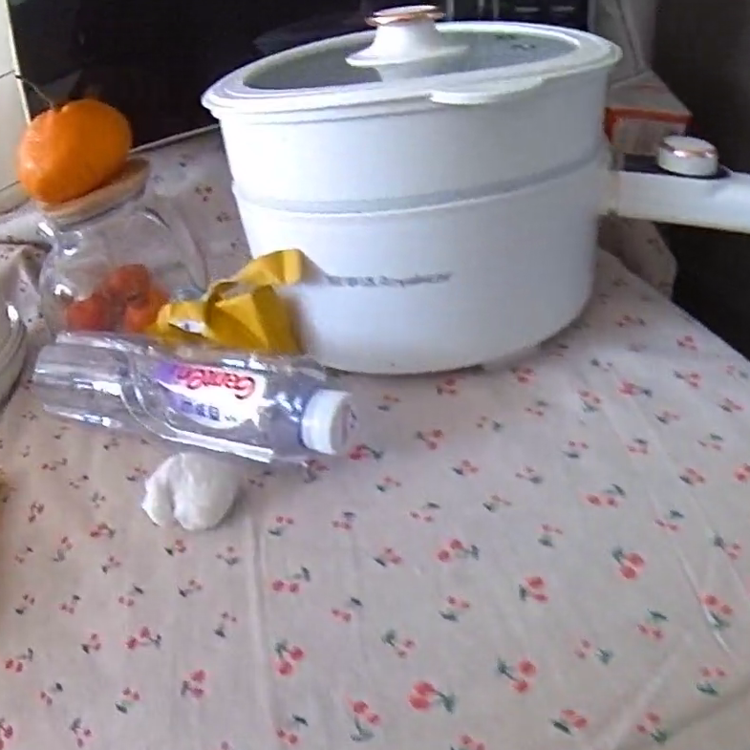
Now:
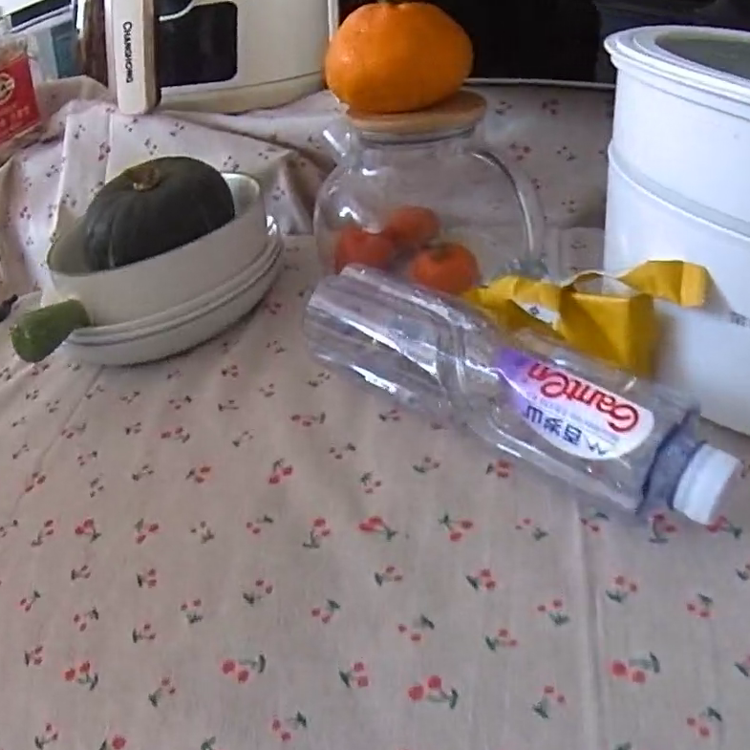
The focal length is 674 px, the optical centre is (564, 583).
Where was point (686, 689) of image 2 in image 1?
[331, 588]
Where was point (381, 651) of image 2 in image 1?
[108, 621]
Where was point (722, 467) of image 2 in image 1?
[329, 404]
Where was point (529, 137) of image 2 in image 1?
[209, 178]
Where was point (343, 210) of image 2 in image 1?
[58, 288]
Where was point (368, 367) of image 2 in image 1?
[85, 410]
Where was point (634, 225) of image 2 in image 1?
[252, 233]
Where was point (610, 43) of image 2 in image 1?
[206, 97]
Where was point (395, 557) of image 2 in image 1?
[115, 549]
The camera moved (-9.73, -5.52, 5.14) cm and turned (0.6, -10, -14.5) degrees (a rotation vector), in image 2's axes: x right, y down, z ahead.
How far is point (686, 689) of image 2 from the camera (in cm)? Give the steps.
Same point in image 1: (331, 588)
Lens distortion: too large to triangulate
Estimated depth ≈ 25.1 cm
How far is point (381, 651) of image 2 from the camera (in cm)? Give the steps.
Same point in image 1: (108, 621)
Lens distortion: too large to triangulate
Estimated depth ≈ 25.4 cm
